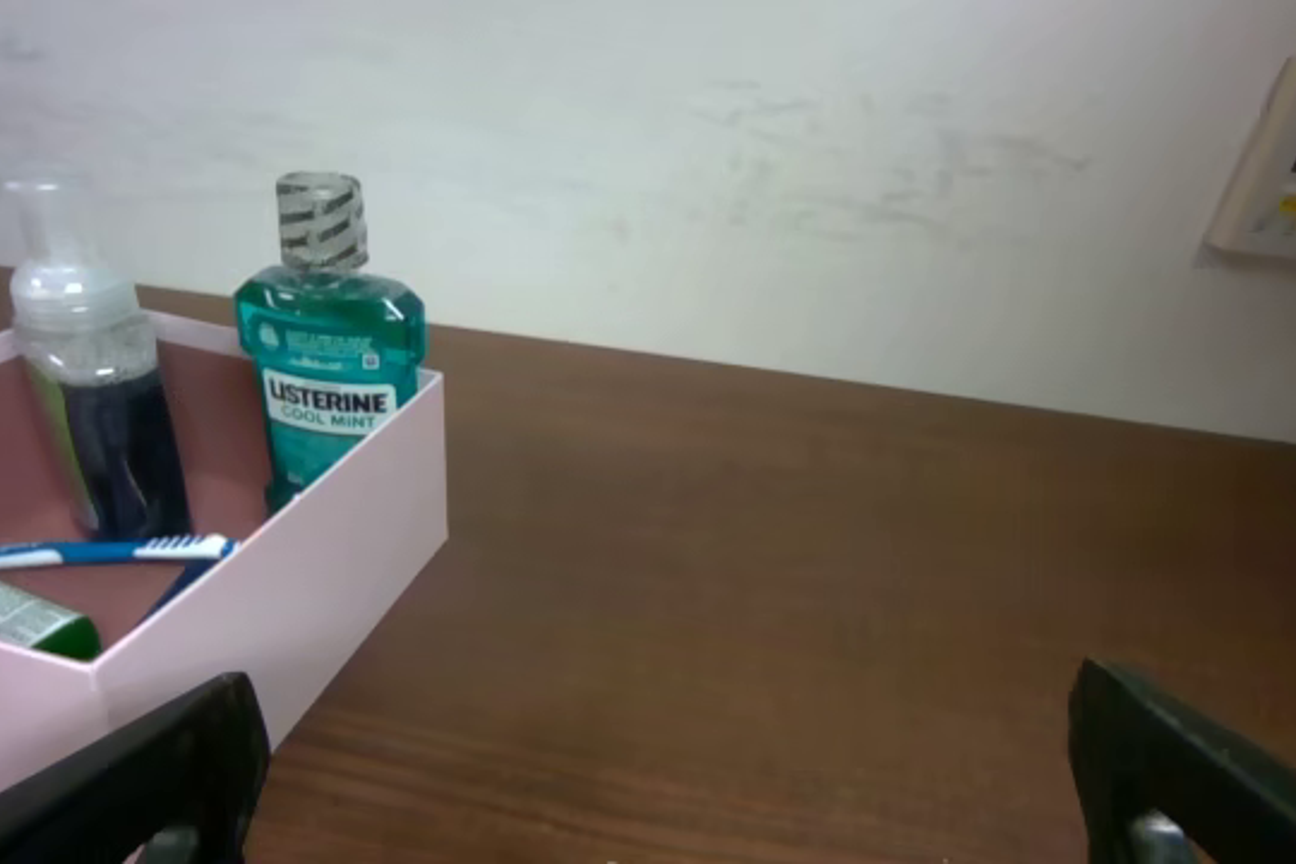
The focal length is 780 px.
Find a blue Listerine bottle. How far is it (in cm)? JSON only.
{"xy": [334, 320], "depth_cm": 31.0}
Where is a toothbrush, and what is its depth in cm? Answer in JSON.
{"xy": [190, 548], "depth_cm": 34.5}
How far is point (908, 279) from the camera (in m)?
0.581
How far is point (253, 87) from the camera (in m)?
0.570
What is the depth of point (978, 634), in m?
0.367
